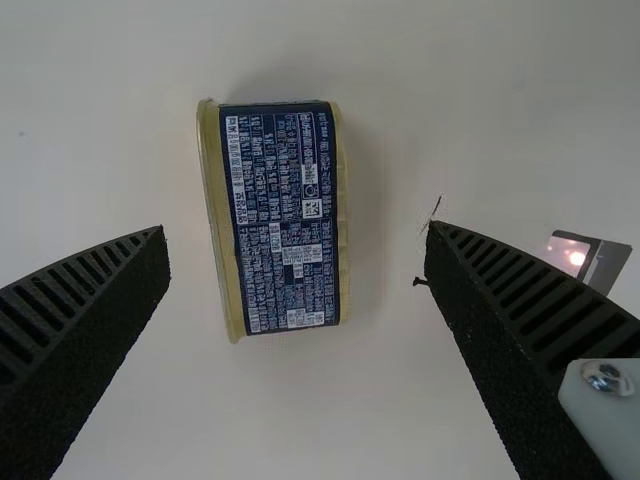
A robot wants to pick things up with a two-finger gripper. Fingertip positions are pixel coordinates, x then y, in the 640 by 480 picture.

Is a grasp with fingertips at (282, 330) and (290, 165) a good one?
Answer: No

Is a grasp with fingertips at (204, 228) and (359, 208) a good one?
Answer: Yes

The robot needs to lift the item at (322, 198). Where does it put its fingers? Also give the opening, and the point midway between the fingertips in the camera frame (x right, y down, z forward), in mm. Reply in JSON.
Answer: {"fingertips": [[197, 216], [365, 204]], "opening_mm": 74, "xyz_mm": [-17, -13, 174]}

